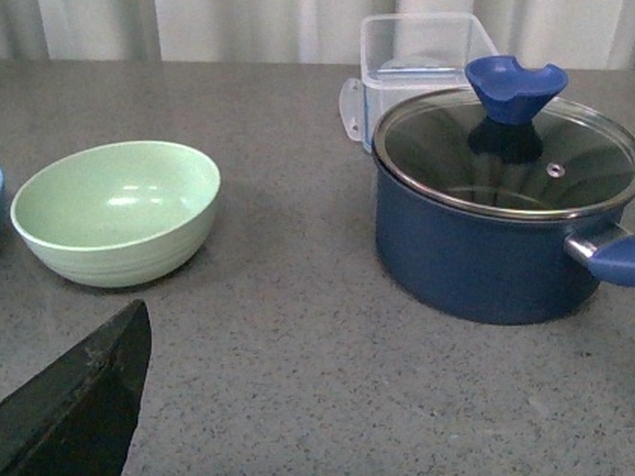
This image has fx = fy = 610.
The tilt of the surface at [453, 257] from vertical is 8 deg.
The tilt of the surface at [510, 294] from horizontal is 81 deg.
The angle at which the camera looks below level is 36 deg.
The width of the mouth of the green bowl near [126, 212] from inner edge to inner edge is 0.126 m.
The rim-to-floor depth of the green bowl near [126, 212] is 0.043 m.
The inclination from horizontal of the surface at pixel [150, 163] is 64 deg.
